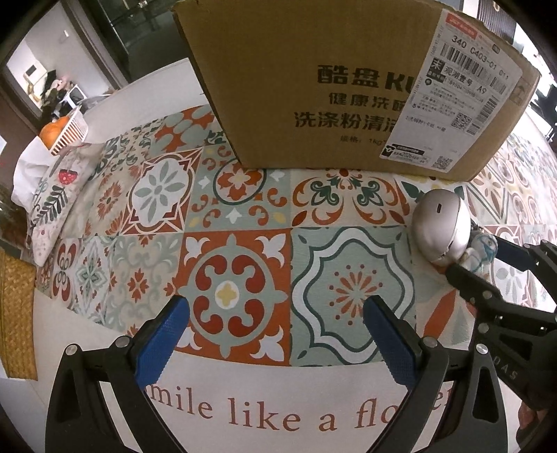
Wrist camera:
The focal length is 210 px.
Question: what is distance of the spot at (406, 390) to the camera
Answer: 0.105 m.

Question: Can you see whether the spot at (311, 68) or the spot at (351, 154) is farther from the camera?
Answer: The spot at (351, 154).

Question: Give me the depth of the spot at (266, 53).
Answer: 0.081 m.

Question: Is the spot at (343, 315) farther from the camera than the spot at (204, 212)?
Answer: No.

